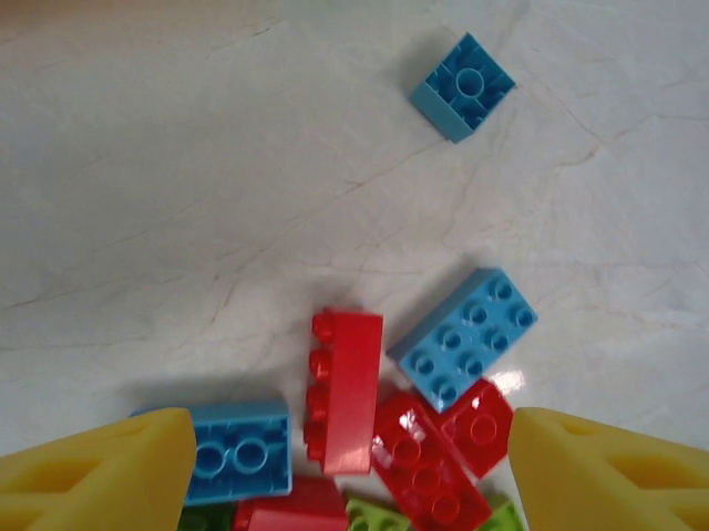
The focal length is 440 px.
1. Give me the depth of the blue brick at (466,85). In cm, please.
Somewhere near 19.2 centimeters.
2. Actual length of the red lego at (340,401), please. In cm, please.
Around 6.2 centimeters long.
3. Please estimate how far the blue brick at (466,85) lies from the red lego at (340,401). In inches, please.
It comes to 5.7 inches.
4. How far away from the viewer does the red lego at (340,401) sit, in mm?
That's 168 millimeters.
